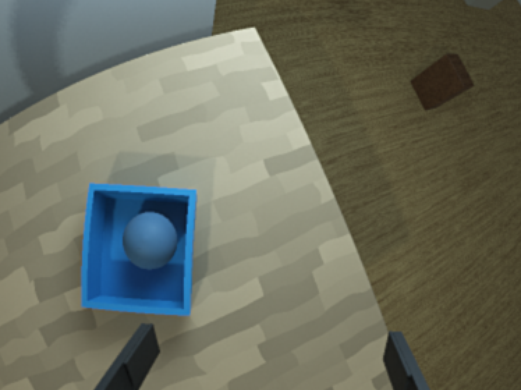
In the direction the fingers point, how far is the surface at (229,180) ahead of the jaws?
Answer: 31.5 cm
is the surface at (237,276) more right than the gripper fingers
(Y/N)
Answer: N
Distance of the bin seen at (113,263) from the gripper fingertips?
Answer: 32.8 cm
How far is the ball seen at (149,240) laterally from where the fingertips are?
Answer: 14.9 cm to the left
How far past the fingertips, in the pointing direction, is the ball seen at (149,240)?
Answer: 19.2 cm
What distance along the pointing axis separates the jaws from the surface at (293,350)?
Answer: 25.0 cm
